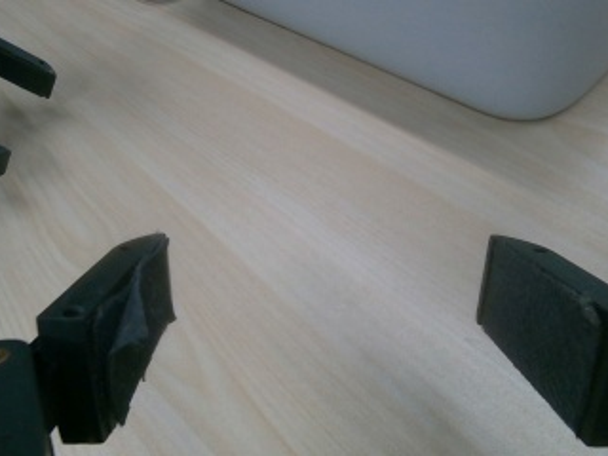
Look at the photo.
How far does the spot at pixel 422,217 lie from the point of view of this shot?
Approximately 182 mm

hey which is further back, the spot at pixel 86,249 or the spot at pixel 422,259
The spot at pixel 86,249

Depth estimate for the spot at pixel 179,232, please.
Approximately 204 mm

